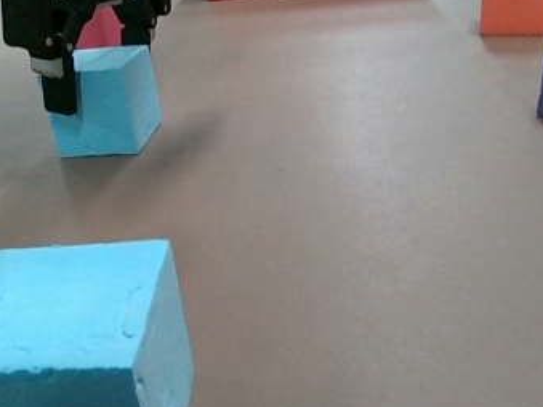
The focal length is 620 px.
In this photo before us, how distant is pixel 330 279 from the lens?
275mm

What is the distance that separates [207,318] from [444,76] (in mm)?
344

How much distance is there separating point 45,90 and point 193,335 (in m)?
0.23

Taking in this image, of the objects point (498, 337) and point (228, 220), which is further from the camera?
point (228, 220)

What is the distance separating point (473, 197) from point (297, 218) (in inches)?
3.65

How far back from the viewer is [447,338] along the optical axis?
0.772 feet

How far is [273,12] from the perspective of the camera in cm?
80.6

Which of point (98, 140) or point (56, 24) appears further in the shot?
point (98, 140)

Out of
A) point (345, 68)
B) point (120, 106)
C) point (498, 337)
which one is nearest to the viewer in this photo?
point (498, 337)

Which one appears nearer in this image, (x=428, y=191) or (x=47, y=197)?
(x=428, y=191)

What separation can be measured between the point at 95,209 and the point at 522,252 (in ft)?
0.74

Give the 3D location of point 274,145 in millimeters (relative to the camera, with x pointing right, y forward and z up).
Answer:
(2, 419, 39)

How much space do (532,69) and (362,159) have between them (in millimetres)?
215

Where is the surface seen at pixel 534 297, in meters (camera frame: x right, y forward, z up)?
(0.105, 0.254, -0.038)

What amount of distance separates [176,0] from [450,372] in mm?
842

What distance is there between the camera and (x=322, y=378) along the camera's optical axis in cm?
22.1

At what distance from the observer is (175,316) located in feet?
0.64

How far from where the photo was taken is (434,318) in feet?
0.81

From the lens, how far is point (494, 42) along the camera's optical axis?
23.27 inches

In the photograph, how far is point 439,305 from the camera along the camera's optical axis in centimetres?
25.3

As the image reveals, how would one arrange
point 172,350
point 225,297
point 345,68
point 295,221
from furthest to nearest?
point 345,68, point 295,221, point 225,297, point 172,350

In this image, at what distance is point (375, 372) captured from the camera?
0.22 m

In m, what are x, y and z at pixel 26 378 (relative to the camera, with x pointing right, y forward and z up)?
(-0.060, 0.146, -0.043)
